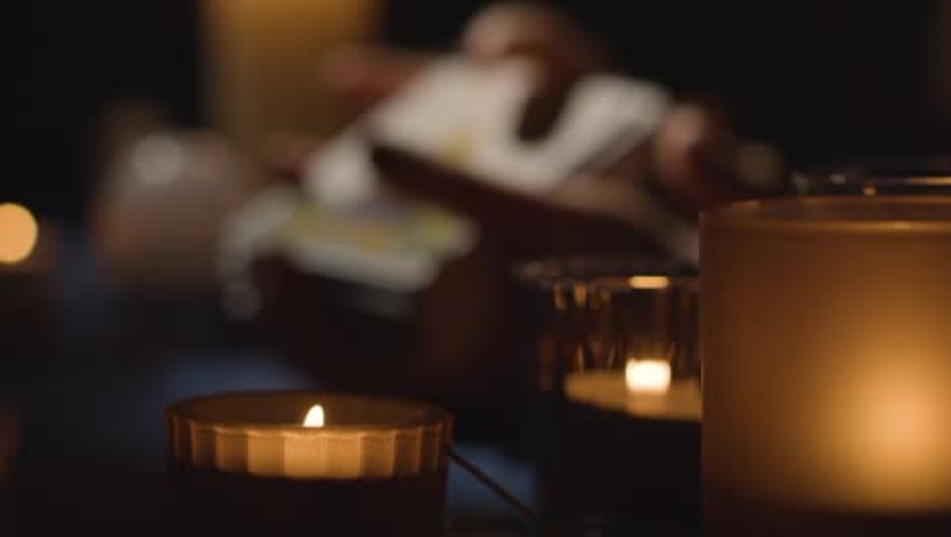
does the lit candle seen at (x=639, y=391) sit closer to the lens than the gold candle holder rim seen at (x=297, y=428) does nope
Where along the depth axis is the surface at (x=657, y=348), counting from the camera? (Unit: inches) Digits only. 30.5
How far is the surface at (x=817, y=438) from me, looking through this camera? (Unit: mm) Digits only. 649
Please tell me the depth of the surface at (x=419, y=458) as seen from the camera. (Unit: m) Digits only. 0.649
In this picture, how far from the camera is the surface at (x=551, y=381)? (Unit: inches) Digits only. 31.5
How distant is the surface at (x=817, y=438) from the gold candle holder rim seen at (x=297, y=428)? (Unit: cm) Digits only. 13.8
